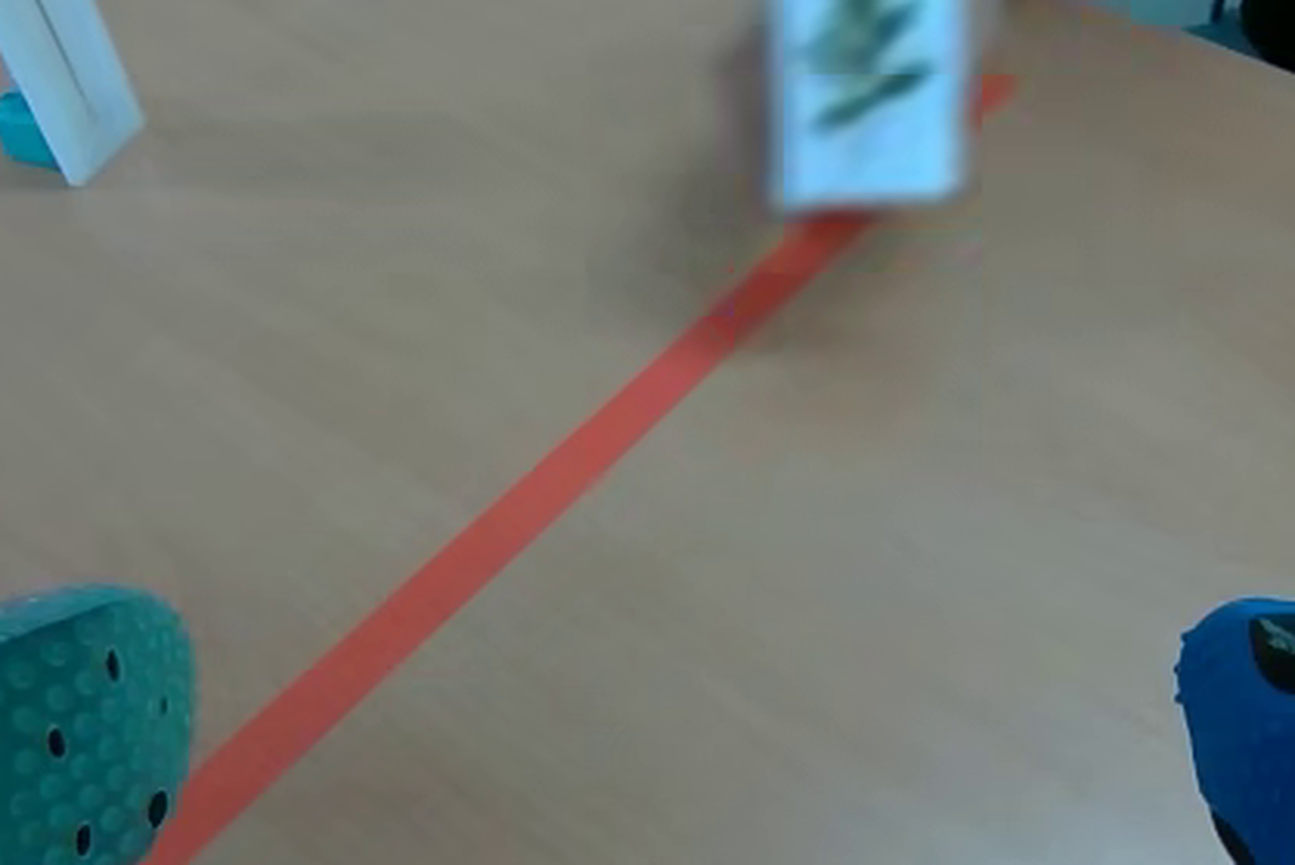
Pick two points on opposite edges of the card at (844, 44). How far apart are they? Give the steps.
Real size ~ 6.3 cm
Edges: (769, 44), (974, 44)
Size in the image = 974 - 769 = 205 px
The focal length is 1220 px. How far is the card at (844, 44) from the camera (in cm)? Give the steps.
Distance from the camera = focal length * real size / size in the image = 1220 * 6.3 / 205 = 37.5 cm
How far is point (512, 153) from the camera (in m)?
0.505
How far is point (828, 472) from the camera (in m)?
0.417
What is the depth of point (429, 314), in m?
0.447
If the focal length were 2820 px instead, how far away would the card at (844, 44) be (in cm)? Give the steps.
Distance from the camera = focal length * real size / size in the image = 2820 * 6.3 / 205 = 86.7 cm
